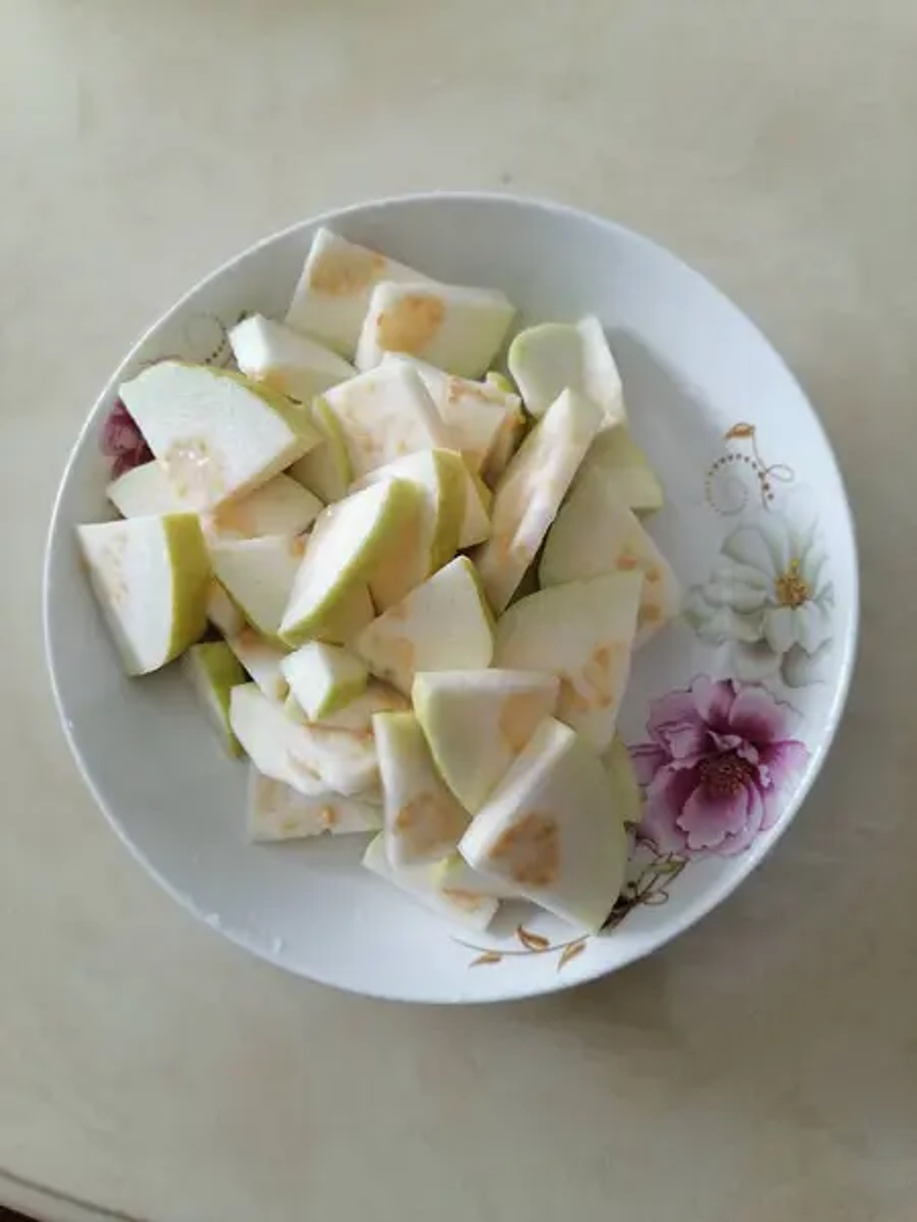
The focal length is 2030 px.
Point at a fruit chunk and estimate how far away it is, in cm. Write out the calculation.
Pixel: (534, 493)
Edge pixels: (488, 597), (579, 396)
Span in pixels = sqrt((579 - 488)**2 + (597 - 396)**2) = 221 px
Physical span ~ 5.4 cm
Distance = focal length * physical span / span in pixels = 2030 * 5.4 / 221 = 49.6 cm
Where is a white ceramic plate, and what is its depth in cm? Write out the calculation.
Pixel: (681, 691)
Edge pixels: (186, 905), (797, 385)
Span in pixels = sqrt((797 - 186)**2 + (905 - 385)**2) = 802 px
Physical span ~ 20.3 cm
Distance = focal length * physical span / span in pixels = 2030 * 20.3 / 802 = 51.4 cm
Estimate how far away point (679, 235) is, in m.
0.547
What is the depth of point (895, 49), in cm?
55.1
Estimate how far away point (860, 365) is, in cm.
53.6
